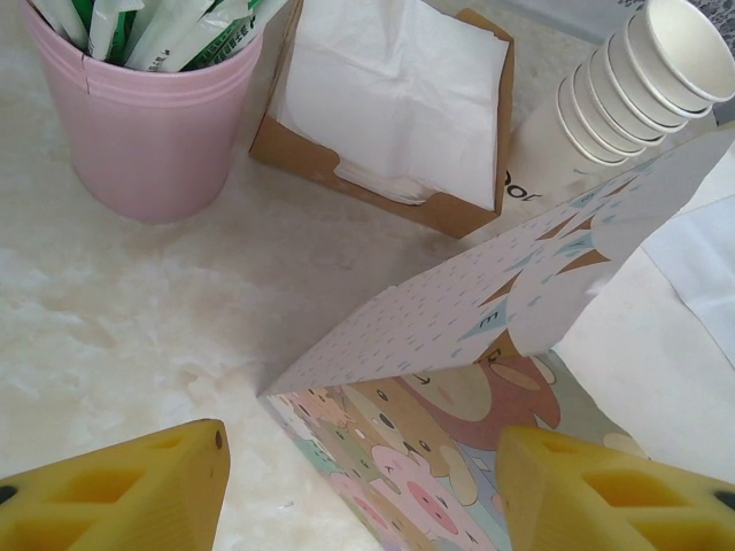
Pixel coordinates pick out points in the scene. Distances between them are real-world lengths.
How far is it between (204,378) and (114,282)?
88mm

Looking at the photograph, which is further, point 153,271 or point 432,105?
point 432,105

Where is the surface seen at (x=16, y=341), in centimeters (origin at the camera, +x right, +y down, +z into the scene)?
(-20.7, 3.8, 27.0)

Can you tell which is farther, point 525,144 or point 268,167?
point 525,144

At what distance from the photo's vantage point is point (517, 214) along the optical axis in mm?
464

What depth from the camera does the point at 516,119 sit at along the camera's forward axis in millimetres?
502

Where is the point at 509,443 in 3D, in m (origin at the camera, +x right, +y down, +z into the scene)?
(0.029, 0.032, 0.087)

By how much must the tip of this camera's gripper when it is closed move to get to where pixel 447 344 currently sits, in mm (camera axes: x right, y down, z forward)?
(23, -16, 30)

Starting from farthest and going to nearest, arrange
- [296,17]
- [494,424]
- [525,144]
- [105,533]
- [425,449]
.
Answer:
1. [525,144]
2. [296,17]
3. [425,449]
4. [494,424]
5. [105,533]

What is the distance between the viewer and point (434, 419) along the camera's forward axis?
130 mm

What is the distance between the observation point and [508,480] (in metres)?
0.088

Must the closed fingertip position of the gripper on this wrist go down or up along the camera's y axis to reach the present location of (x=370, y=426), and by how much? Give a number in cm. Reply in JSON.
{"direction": "down", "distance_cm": 2.3}

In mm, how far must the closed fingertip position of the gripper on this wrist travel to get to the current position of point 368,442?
102

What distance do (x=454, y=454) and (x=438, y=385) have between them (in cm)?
3.2

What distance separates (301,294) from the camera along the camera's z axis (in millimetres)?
349

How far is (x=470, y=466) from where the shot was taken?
132mm

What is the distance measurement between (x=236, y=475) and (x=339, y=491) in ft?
0.232

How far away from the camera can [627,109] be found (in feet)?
1.041

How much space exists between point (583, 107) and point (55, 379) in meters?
0.408

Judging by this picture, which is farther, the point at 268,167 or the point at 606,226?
the point at 268,167

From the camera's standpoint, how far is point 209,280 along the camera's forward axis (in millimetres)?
325

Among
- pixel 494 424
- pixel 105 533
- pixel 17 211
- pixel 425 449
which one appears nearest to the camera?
pixel 105 533

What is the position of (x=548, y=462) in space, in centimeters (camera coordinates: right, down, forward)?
(3.0, 2.9, 7.2)

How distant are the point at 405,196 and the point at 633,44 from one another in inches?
7.29

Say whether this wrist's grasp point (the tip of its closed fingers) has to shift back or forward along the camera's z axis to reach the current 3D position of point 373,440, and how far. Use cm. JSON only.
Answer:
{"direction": "forward", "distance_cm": 9.0}

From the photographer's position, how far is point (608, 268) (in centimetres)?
9.4

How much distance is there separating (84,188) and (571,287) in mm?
322
